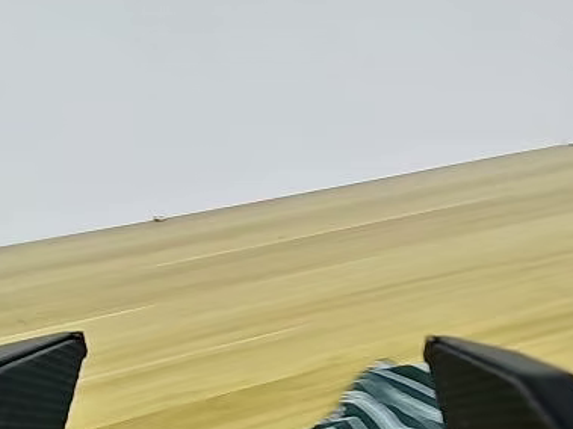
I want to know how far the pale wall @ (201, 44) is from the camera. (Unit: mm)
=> about 707 millimeters
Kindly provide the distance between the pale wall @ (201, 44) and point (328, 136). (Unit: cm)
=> about 25.2 centimeters
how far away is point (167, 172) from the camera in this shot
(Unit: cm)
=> about 73.5 centimeters
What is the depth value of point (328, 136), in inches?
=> about 32.4 inches
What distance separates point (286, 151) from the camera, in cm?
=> about 80.3 centimeters
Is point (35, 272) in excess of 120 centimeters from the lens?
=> no
